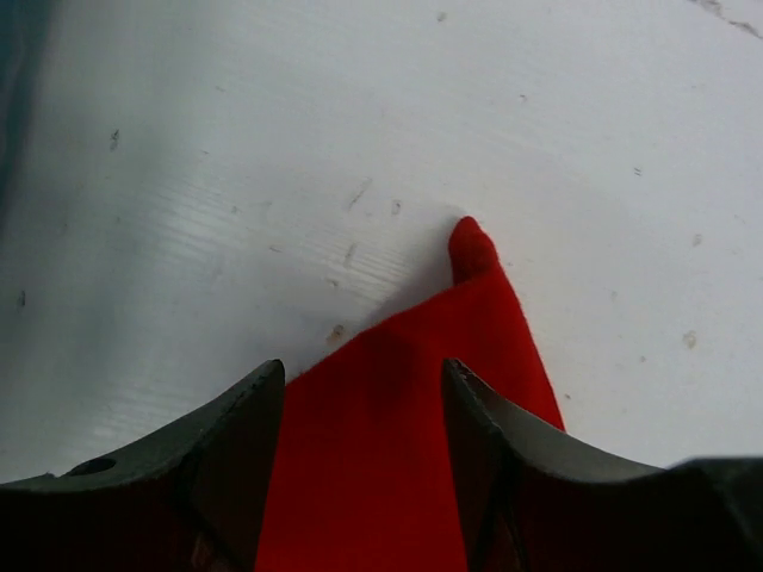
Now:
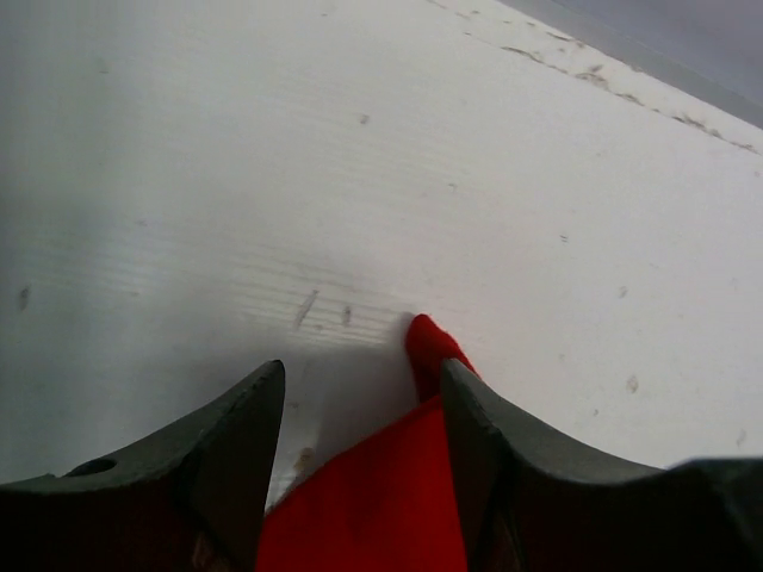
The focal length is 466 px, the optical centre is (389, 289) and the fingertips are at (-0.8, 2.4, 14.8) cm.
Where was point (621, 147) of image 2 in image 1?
[724, 81]
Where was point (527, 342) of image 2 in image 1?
[577, 268]
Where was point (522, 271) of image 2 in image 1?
[584, 195]
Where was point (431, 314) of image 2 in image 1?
[477, 217]
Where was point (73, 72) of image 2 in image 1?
out of view
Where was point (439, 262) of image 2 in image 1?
[495, 169]
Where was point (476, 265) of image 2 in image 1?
[534, 178]
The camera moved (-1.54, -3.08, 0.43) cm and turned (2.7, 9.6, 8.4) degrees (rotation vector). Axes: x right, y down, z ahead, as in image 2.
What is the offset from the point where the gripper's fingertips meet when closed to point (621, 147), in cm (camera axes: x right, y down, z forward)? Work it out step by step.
Same point in image 1: (724, 81)
Lens distortion: small
Without the rotation = (724, 81) rotated by (-2.7, -9.6, -8.4) degrees = (585, 88)
Parallax in y = 88 − 147 = -59 px
Pixels from centre = 88 − 289 = -201 px
Depth = (focal length × move down − pixels from centre × move ahead) / parallax = (466 × (-3.08) − (-201) × 0.43) / (-59) = (-1435.28 − (-86.43)) / (-59) = -1348.85 / (-59) = 22.9 cm
Right of the camera ≈ 11.5 cm
Down from the camera ≈ -7.1 cm
Offset = (right, down, depth) − fingertips = (11.5, -7.1, 22.9) − (-0.8, 2.4, 14.8) = (12.3, -9.5, 8.1) cm
Between the fingers? no
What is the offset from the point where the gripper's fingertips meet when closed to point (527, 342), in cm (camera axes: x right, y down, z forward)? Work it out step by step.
Same point in image 1: (577, 268)
Lens distortion: small
Without the rotation = (577, 268) rotated by (-2.7, -9.6, -8.4) degrees = (488, 270)
Parallax in y = 270 − 342 = -72 px
Pixels from centre = 270 − 289 = -19 px
Depth = (focal length × move down − pixels from centre × move ahead) / parallax = (466 × (-3.08) − (-19) × 0.43) / (-72) = (-1435.28 − (-8.17)) / (-72) = -1427.11 / (-72) = 19.8 cm
Right of the camera = (x − centre x) × depth / focal length = (527 − 389) × 19.8 / 466 = 5.9 cm
Down from the camera = (y − centre y) × depth / focal length = (342 − 289) × 19.8 / 466 = 2.3 cm
Offset = (right, down, depth) − fingertips = (5.9, 2.3, 19.8) − (-0.8, 2.4, 14.8) = (6.7, -0.1, 5.0) cm
Between the fingers? no
